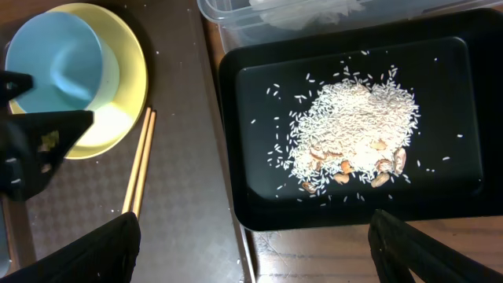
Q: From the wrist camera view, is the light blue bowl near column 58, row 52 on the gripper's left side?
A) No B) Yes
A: B
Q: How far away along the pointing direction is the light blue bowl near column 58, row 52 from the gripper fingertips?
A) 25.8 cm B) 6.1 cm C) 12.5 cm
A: A
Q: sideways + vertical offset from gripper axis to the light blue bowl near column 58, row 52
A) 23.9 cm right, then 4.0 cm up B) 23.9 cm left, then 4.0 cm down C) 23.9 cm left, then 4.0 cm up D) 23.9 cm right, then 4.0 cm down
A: C
